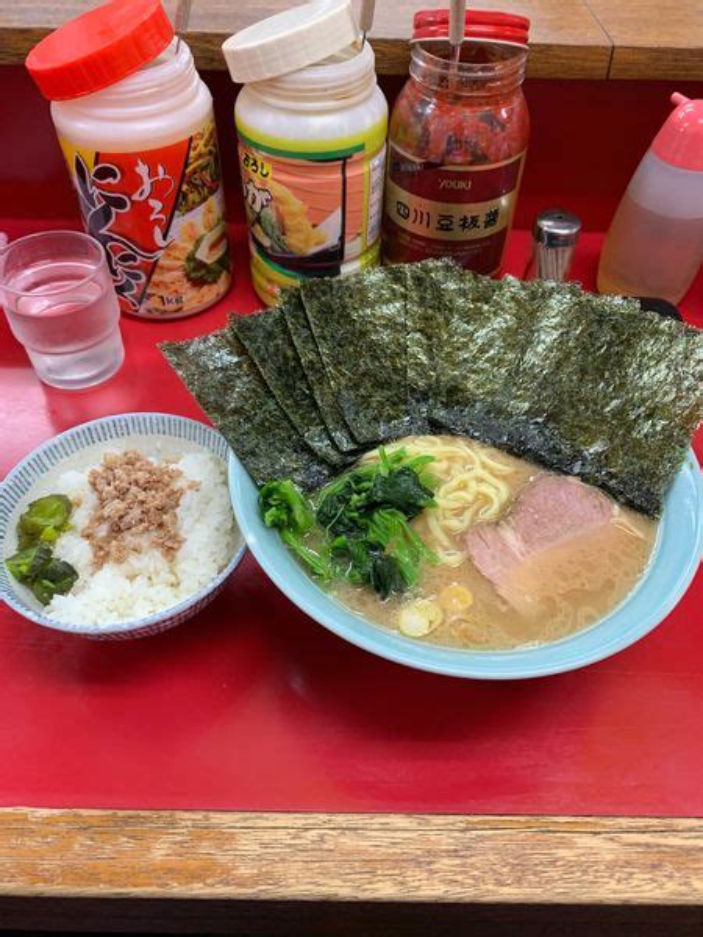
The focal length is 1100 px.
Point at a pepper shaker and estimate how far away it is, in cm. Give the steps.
Location: (553, 244)
Opposite edges: (542, 278), (563, 211)
Apparent span = √((563 − 542)² + (278 − 211)²) = 70 px
Real span ≈ 4.2 cm
Depth = focal length × real span ÷ apparent span = 1100 × 4.2 ÷ 70 = 66.0 cm
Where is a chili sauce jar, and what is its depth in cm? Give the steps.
Location: (458, 142)
Opposite edges: (439, 255), (477, 11)
Apparent span = √((477 − 439)² + (255 − 11)²) = 247 px
Real span ≈ 13.9 cm
Depth = focal length × real span ÷ apparent span = 1100 × 13.9 ÷ 247 = 61.9 cm
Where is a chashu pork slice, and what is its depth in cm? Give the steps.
Location: (536, 530)
Opposite edges: (480, 572), (592, 488)
Apparent span = √((592 − 480)² + (572 − 488)²) = 140 px
Real span ≈ 7.3 cm
Depth = focal length × real span ÷ apparent span = 1100 × 7.3 ÷ 140 = 57.4 cm
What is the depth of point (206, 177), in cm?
63.3
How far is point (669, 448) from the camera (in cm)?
56.6
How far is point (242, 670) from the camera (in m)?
0.534
